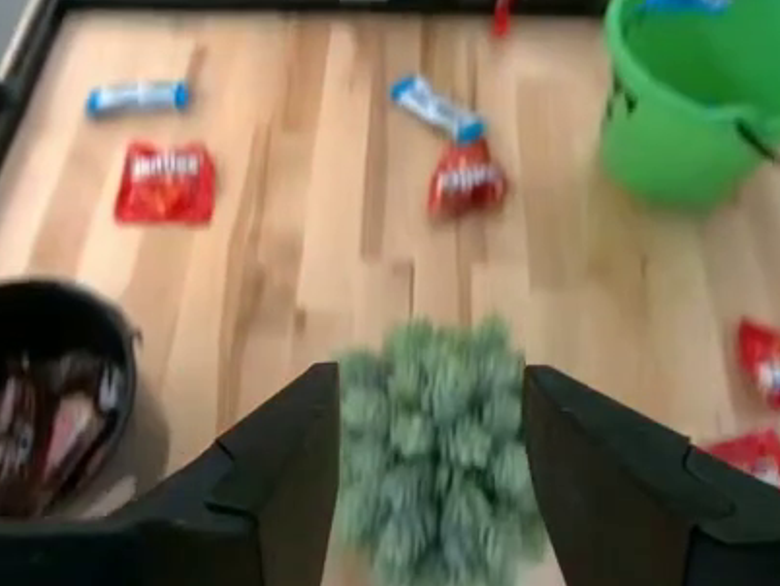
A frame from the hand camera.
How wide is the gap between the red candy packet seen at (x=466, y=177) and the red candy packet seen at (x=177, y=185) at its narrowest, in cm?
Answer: 17.8 centimeters
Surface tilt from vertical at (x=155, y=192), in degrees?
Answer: 76°
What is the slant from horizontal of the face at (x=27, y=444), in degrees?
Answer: 33°
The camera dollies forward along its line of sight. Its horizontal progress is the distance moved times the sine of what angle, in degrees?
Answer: 27°
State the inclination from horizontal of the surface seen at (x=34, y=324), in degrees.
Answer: 72°
